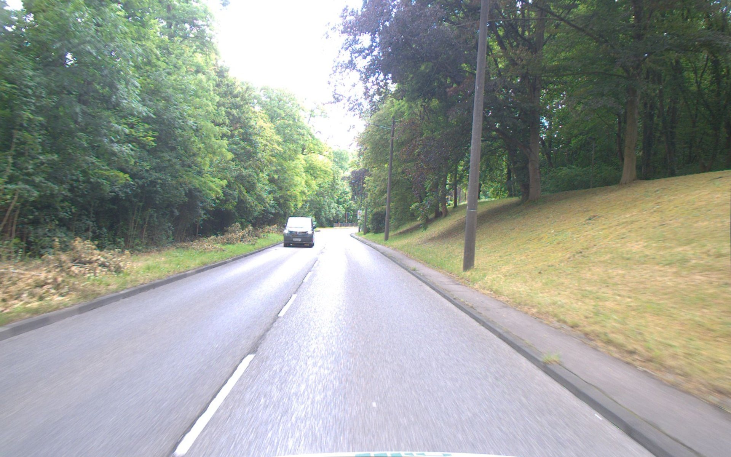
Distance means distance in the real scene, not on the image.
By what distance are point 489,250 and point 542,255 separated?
5.36m

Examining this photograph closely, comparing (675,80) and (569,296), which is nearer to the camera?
(569,296)

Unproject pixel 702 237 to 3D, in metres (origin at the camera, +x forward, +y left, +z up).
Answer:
(12.92, -6.96, -0.24)

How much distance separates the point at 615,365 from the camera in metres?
6.49

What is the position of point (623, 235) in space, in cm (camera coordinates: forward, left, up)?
(1599, -656, -26)

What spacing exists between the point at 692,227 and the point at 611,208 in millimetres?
7810

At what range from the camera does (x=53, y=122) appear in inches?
662

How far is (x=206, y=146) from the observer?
2563cm

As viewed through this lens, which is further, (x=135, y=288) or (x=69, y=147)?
(x=69, y=147)

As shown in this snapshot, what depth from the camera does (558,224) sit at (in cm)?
2279

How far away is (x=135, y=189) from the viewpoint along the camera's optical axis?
69.0 ft

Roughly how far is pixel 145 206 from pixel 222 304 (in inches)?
539

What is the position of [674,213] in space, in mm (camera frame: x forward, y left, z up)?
(16314, -8047, 300)

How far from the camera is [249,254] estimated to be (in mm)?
28140

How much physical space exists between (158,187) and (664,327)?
60.3 feet

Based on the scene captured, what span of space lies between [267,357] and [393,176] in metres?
45.3

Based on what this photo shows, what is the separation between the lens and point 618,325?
323 inches

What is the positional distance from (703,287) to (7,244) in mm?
15423

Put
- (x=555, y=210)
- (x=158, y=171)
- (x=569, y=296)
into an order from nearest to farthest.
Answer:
(x=569, y=296)
(x=158, y=171)
(x=555, y=210)

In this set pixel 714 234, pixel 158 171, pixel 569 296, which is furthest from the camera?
pixel 158 171

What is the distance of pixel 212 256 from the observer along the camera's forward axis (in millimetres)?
22211

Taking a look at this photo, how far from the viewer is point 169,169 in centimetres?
2326
